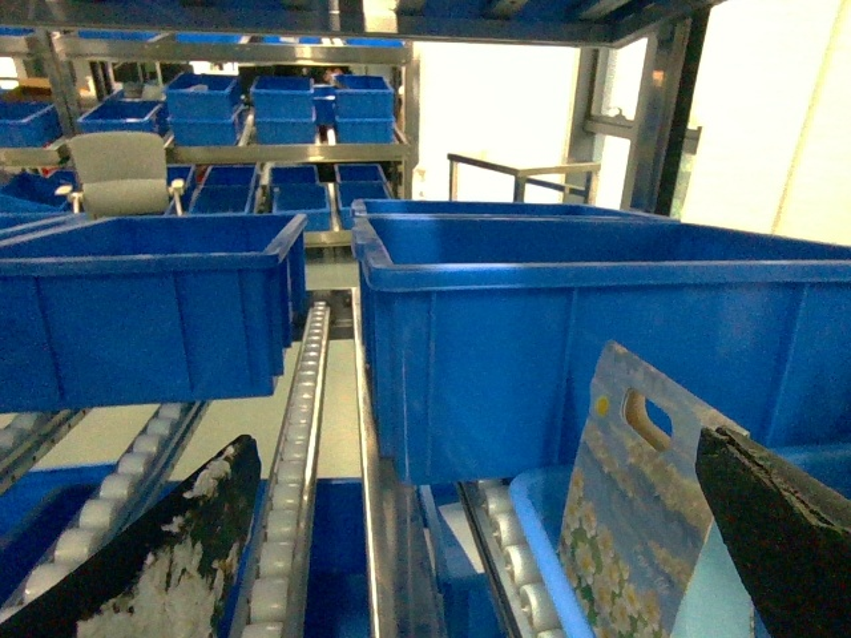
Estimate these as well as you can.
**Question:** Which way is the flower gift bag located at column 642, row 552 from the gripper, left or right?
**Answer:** Right.

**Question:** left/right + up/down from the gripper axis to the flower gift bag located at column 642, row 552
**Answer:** Right by 9.2 cm, down by 15.5 cm.

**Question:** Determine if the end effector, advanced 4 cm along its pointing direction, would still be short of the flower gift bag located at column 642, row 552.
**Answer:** Yes.

